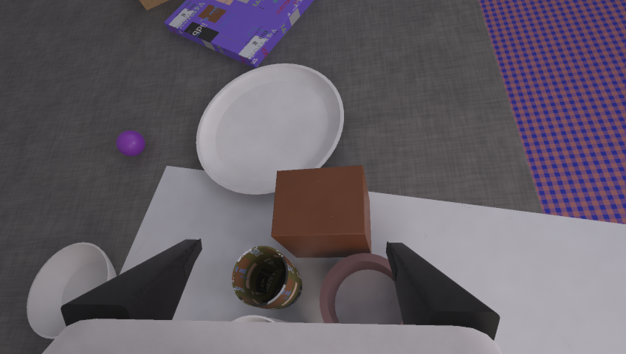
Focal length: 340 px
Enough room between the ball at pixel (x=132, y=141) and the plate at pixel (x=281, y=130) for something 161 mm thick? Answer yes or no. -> No.
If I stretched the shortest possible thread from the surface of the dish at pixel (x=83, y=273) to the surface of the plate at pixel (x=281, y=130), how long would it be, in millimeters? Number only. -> 162
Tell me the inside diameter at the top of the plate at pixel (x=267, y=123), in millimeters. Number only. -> 213
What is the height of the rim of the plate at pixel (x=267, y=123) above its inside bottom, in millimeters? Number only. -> 12
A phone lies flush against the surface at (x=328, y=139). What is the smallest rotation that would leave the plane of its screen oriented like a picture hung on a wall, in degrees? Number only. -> 71
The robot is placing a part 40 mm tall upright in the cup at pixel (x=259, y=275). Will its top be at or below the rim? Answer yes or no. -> Yes.
